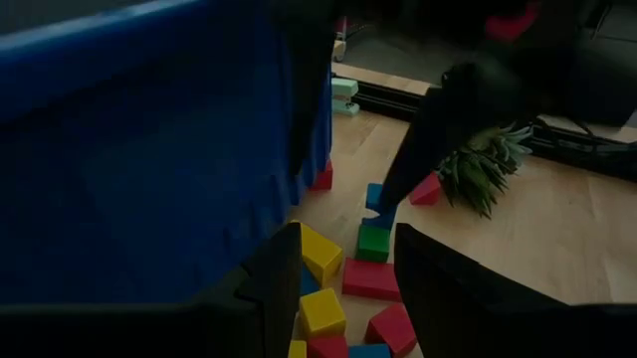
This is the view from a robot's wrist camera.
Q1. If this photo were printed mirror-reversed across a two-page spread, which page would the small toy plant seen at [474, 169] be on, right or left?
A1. Left

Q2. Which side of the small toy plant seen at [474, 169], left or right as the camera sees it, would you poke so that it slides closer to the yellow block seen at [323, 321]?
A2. Right

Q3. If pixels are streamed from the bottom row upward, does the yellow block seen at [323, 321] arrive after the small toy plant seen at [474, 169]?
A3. No

